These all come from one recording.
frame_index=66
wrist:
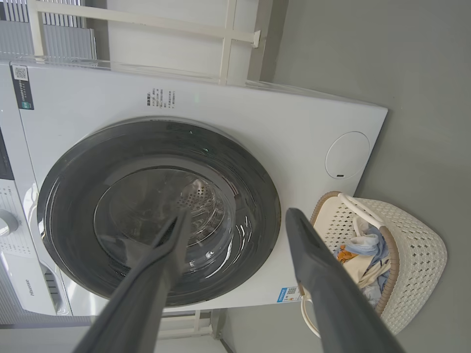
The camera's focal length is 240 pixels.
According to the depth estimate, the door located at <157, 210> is 52.8cm from the camera.
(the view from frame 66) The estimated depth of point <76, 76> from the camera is 34.8cm.
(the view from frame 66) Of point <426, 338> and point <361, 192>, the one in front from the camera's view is point <426, 338>.
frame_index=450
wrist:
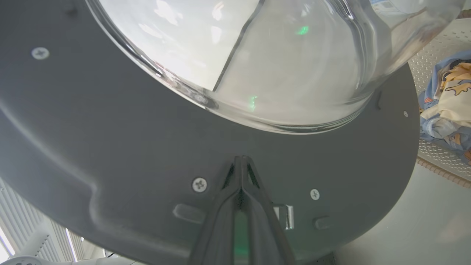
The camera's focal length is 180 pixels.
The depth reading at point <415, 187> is 40.2cm.
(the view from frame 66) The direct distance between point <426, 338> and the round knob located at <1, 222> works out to 79.4cm.
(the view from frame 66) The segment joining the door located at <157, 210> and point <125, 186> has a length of 9.4cm.
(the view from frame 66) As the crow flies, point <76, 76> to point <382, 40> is 60.0cm.
